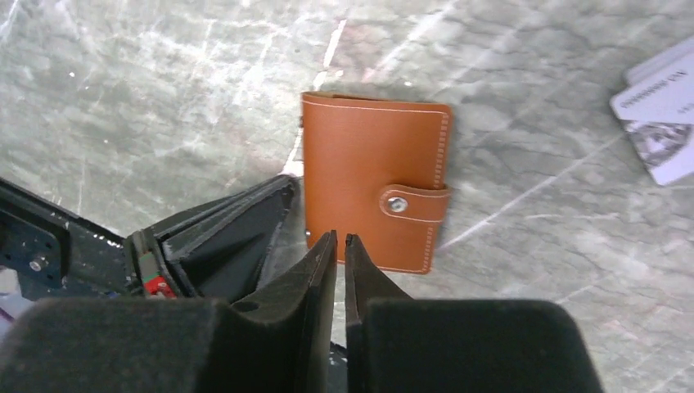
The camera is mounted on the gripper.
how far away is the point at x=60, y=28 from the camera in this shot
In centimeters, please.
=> about 21.0 cm
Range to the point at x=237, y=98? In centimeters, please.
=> about 20.7 cm
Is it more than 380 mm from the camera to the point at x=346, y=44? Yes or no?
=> no
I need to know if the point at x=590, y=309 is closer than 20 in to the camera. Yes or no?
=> yes
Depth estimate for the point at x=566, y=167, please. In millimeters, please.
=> about 186 mm
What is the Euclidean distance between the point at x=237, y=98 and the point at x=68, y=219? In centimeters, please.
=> about 19.8 cm
